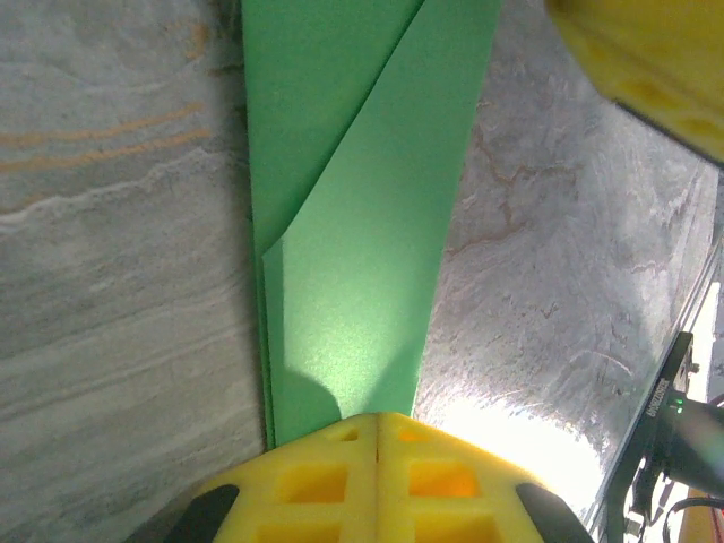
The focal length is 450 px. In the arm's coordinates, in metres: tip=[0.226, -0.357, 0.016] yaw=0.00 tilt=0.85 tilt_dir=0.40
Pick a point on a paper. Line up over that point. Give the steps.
Paper: at (362, 226)
Where the gripper would land: (359, 432)
Error right in the picture ≈ -0.003 m
Error up in the picture ≈ 0.044 m
Picture right, in the arm's axes = (cos(yaw), sin(yaw)) = (cos(0.00), sin(0.00)) = (1.000, 0.000)
Picture up, in the arm's axes = (-sin(yaw), cos(yaw)) = (0.000, 1.000)
Move = error right × picture right + error up × picture up = -0.003 × (1.000, 0.000) + 0.044 × (0.000, 1.000) = (-0.003, 0.044) m
New position = tip + move = (0.226, -0.357) + (-0.003, 0.044) = (0.223, -0.313) m
Distance to move = √((-0.003)² + 0.044²) = 0.044 m
Lined up already (within 0.02 m)? 0.044 ≥ 0.02, so no
